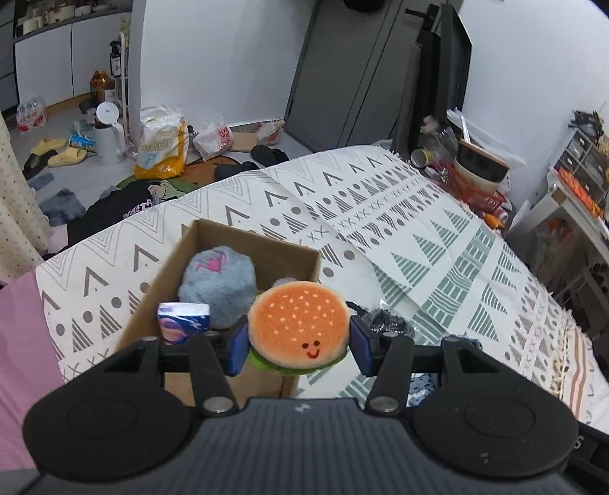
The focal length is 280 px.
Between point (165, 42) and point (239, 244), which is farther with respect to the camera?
point (165, 42)

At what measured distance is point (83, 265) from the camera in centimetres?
31.0

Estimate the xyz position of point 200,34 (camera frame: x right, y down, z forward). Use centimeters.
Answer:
(-43.7, -94.6, 88.8)

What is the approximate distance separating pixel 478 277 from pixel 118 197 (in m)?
1.085

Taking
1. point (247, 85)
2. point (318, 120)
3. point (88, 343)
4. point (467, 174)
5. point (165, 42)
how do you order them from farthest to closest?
point (318, 120), point (247, 85), point (165, 42), point (467, 174), point (88, 343)

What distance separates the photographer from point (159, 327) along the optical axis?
255 mm

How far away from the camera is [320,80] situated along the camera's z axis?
1333mm

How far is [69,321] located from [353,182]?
566 millimetres

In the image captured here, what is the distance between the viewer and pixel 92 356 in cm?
25.0

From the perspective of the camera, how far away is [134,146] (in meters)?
1.121

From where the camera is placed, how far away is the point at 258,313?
0.421 ft

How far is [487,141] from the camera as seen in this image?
2.241 feet

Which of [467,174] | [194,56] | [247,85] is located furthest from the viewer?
[247,85]

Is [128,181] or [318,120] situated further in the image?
[318,120]

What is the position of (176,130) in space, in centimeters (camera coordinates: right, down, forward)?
(-51.5, -50.8, 100.4)

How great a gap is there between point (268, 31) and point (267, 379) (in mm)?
1488

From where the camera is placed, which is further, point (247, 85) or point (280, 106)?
point (280, 106)

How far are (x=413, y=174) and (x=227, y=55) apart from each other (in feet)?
3.428

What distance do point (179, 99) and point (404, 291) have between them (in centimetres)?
124.0

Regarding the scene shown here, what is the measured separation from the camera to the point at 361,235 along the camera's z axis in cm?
48.4

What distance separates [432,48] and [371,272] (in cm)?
71.8

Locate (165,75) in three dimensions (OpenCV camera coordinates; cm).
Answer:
(-58.5, -76.7, 93.9)

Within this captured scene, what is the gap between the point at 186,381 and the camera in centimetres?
26.2
